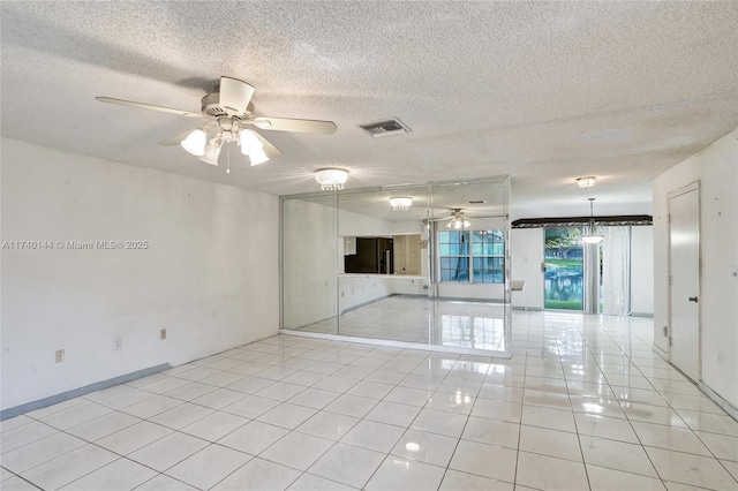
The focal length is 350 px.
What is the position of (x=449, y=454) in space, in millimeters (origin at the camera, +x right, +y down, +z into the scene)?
(530, 1384, 2322)

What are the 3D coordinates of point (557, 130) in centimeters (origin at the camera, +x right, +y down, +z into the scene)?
(147, -90, 275)

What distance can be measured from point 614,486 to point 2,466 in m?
3.74

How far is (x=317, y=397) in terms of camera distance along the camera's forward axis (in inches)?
129

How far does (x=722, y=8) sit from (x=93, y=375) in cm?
502

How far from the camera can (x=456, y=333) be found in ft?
17.3

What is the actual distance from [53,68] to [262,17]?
1.25 meters

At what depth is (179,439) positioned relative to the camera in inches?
100.0

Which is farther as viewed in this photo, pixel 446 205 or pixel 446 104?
pixel 446 205

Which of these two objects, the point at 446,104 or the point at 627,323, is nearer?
the point at 446,104

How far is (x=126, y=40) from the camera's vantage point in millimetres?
1552

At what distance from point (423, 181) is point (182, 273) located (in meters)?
3.28

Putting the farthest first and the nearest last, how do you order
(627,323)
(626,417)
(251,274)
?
(627,323) > (251,274) > (626,417)

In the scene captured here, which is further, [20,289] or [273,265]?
[273,265]

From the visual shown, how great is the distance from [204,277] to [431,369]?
308 centimetres

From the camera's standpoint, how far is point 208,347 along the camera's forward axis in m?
4.61

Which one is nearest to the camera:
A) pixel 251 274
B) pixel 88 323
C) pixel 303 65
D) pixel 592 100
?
pixel 303 65

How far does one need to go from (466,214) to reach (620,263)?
4.40 metres

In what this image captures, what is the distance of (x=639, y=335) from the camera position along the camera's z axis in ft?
18.2

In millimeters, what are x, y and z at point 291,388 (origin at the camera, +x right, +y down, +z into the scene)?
(-768, 1417, 3467)

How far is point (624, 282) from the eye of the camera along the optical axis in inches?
286

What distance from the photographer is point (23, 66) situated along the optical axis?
5.80ft

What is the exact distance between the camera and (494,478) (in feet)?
6.81
